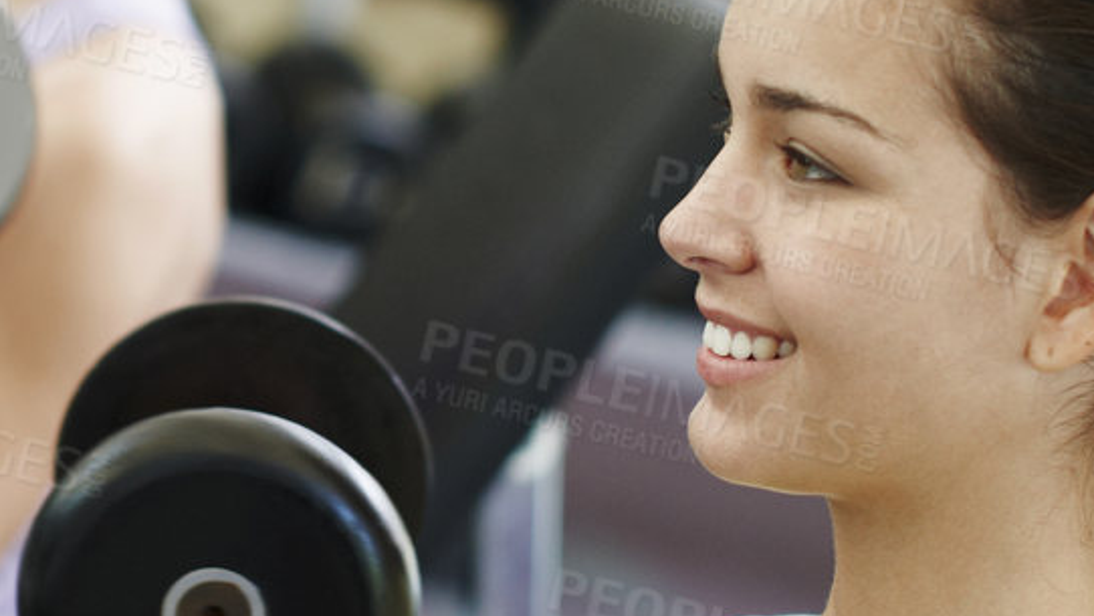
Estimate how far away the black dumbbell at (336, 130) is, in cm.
406.2
